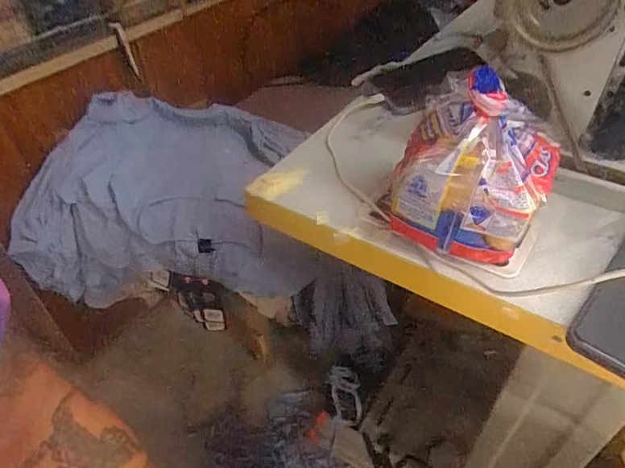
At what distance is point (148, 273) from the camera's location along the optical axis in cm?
82.3

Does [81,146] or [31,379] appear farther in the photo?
[81,146]

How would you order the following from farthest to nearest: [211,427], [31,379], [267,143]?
[211,427]
[267,143]
[31,379]

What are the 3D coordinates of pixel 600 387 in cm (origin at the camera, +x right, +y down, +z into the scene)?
(30.3, 16.2, 50.0)

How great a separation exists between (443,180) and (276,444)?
0.838m

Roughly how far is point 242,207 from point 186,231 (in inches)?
4.02

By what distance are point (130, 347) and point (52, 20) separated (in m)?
0.725

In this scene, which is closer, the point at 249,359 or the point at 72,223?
the point at 72,223

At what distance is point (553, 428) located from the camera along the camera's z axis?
0.572m

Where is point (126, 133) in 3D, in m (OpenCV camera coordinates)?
(-0.320, -0.172, 0.813)

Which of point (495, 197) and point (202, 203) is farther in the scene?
point (202, 203)

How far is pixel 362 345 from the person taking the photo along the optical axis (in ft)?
3.510

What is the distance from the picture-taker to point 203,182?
778 millimetres

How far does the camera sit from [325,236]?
17.36 inches

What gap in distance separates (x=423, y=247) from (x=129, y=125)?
2.060ft

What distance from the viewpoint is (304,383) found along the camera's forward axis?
1.084 metres

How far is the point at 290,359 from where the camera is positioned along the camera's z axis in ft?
3.693

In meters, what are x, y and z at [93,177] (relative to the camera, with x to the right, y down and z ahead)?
(-0.364, -0.094, 0.789)

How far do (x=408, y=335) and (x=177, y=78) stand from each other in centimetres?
79.7

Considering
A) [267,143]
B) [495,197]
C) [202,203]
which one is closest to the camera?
[495,197]

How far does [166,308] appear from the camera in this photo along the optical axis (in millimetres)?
1155

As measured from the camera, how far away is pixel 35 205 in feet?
2.695

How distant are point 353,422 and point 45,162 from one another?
755 millimetres
